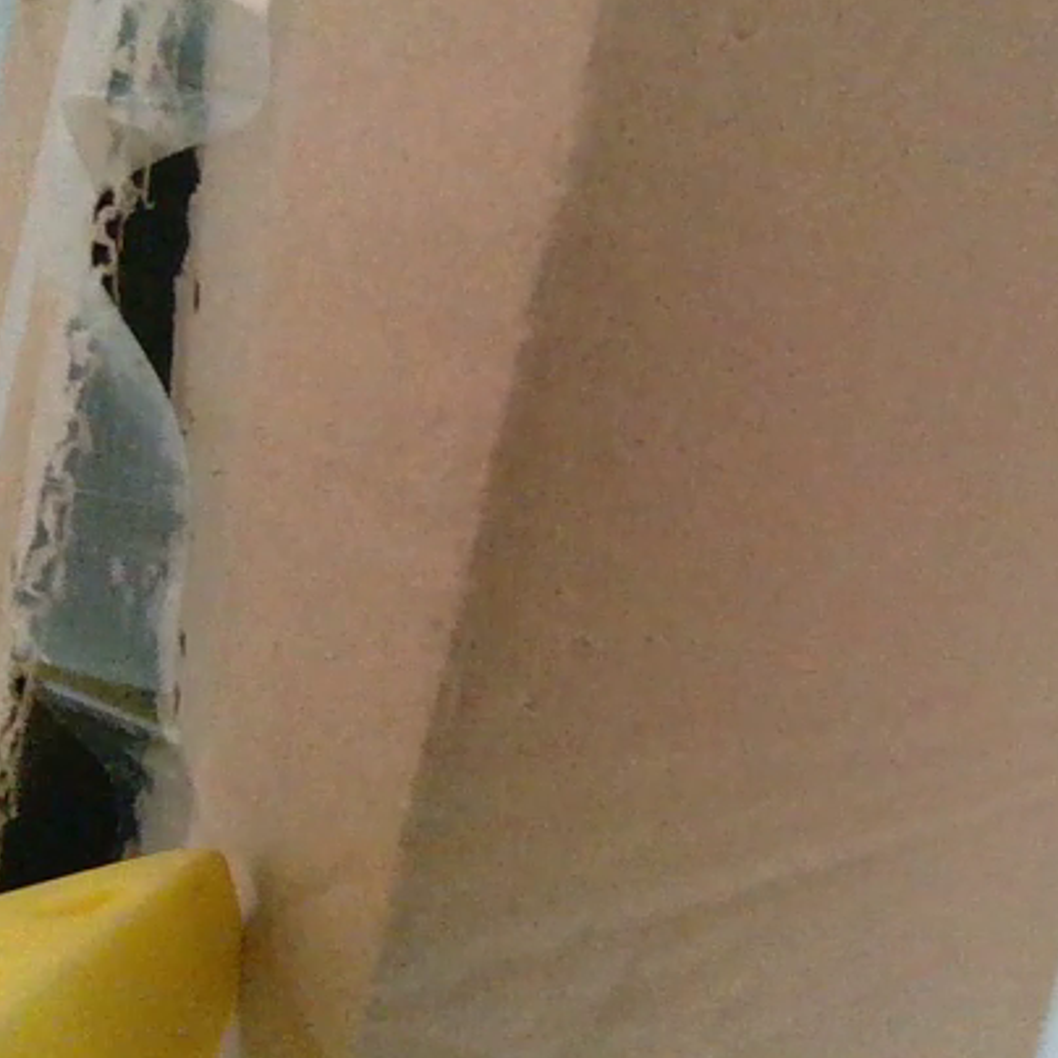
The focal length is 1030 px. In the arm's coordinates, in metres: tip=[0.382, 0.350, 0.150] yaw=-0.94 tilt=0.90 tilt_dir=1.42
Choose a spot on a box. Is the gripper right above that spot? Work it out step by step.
Box: pixel (716, 278)
Going straight down, the gripper lands at: (715, 897)
Error right in the image ≈ 0.013 m
Error up in the image ≈ 0.054 m
Image right, in the arm's axes = (cos(yaw), sin(yaw)) = (cos(-0.94), sin(-0.94)) = (0.590, -0.808)
Image up, in the arm's axes = (-sin(yaw), cos(yaw)) = (0.808, 0.590)
Move = error right · image right + error up · image up = 0.013 · (0.590, -0.808) + 0.054 · (0.808, 0.590) = (0.051, 0.021) m
New position = tip + move = (0.382, 0.350) + (0.051, 0.021) = (0.433, 0.371) m
Distance to move = √(0.051² + 0.021²) = 0.055 m
Lined up (within 0.02 m)? 0.055 ≥ 0.02, so no
